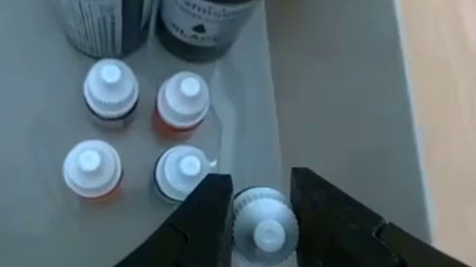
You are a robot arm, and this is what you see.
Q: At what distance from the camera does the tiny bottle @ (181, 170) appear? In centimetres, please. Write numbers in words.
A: Fourteen centimetres.
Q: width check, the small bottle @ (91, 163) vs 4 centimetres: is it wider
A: No.
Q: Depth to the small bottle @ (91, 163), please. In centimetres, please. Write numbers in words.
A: Thirteen centimetres.
